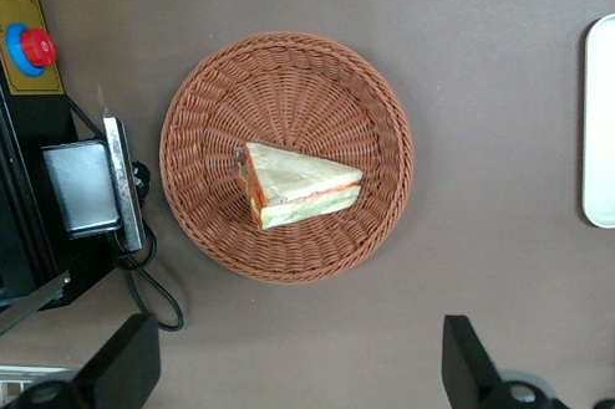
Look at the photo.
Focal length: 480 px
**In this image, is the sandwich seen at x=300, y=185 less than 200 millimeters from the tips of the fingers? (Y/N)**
N

